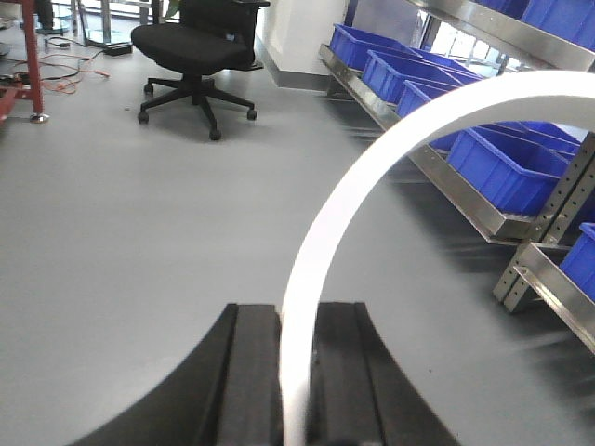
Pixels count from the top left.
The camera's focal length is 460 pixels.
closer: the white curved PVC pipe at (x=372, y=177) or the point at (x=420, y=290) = the white curved PVC pipe at (x=372, y=177)
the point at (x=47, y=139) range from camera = 7 feet
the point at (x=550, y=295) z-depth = 5 feet
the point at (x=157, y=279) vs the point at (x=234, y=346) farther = the point at (x=157, y=279)
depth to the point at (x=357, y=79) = 8 feet
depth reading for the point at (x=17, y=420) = 3 feet
